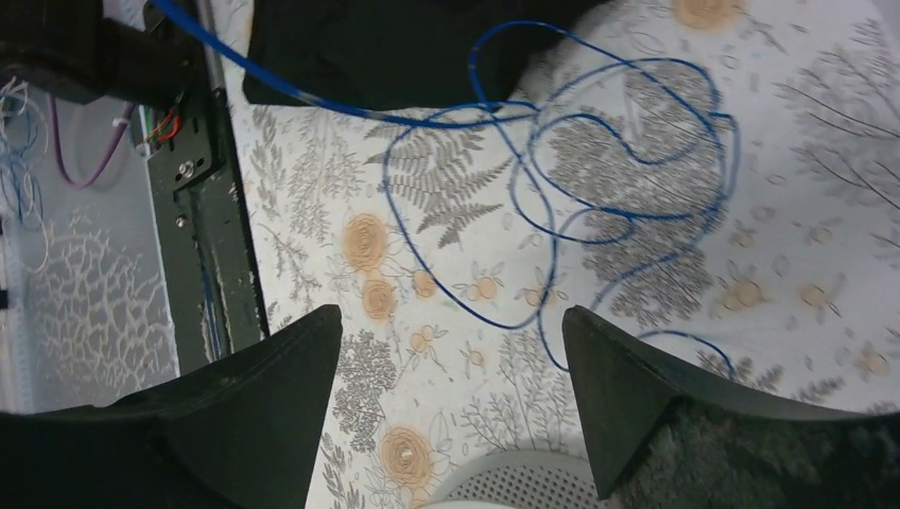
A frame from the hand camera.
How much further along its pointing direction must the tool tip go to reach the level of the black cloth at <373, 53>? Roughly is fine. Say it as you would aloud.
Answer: twenty centimetres
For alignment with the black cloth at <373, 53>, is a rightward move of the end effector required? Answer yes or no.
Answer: no
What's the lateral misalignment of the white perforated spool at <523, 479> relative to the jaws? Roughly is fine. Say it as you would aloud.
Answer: right by four centimetres
